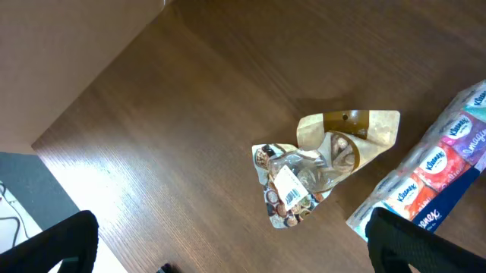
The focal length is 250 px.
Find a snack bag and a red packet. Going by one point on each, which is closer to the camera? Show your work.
Snack bag: at (343, 136), depth: about 35.1 cm
Red packet: at (443, 166), depth: about 31.2 cm
Depths: 31.2 < 35.1
Answer: red packet
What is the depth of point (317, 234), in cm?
37.4
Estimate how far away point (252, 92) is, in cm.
43.2
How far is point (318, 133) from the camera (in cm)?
37.5
